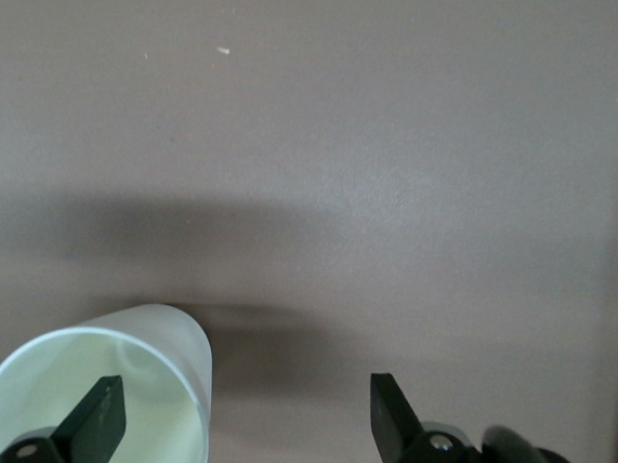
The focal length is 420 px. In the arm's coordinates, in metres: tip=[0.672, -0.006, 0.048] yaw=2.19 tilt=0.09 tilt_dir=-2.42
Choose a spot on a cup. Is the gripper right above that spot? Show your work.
Cup: at (155, 345)
Where the gripper would land: (253, 341)
Error right in the image ≈ -0.028 m
Error up in the image ≈ 0.023 m
Image right, in the arm's axes = (cos(yaw), sin(yaw)) = (cos(2.19), sin(2.19)) = (-0.580, 0.814)
Image up, in the arm's axes = (-sin(yaw), cos(yaw)) = (-0.814, -0.580)
Move = error right × image right + error up × image up = -0.028 × (-0.580, 0.814) + 0.023 × (-0.814, -0.580) = (-0.002, -0.036) m
Target = tip + move = (0.672, -0.006) + (-0.002, -0.036) = (0.670, -0.042) m
Distance to move = √((-0.002)² + (-0.036)²) = 0.036 m
Lined up (within 0.02 m)? 0.036 ≥ 0.02, so no
